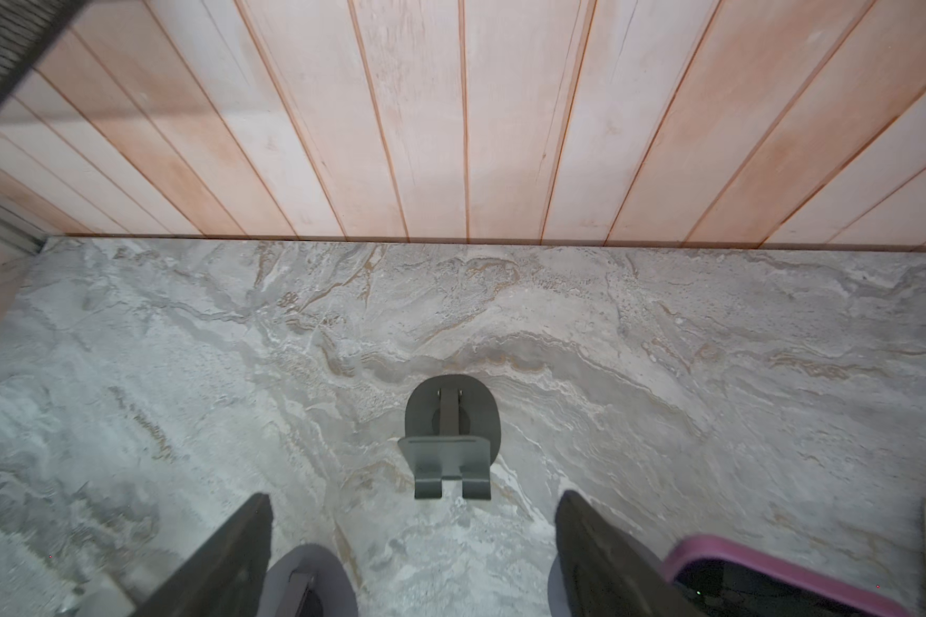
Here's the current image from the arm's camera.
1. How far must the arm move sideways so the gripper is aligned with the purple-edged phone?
right: 12.4 centimeters
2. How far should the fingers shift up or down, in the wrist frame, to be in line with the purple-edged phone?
down: 5.3 centimeters
